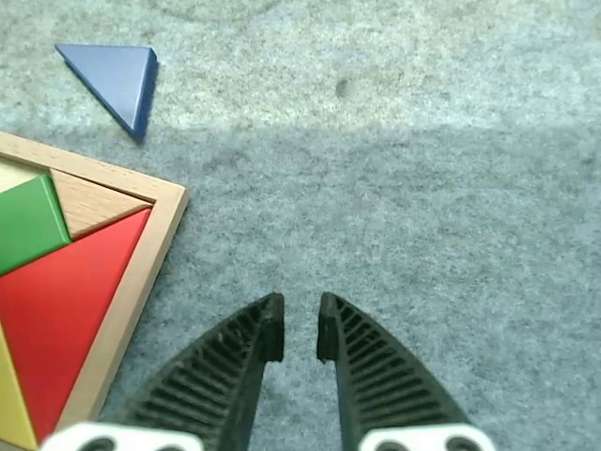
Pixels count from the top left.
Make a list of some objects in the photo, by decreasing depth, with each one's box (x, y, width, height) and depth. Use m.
1. blue triangle block: [55, 43, 103, 99], 0.196 m
2. yellow block: [0, 159, 43, 34], 0.188 m
3. natural wood triangle block: [51, 169, 100, 71], 0.175 m
4. green block: [0, 175, 71, 100], 0.173 m
5. wooden puzzle tray: [0, 132, 188, 318], 0.171 m
6. red triangle block: [0, 209, 150, 233], 0.163 m
7. yellow block: [0, 324, 37, 126], 0.151 m

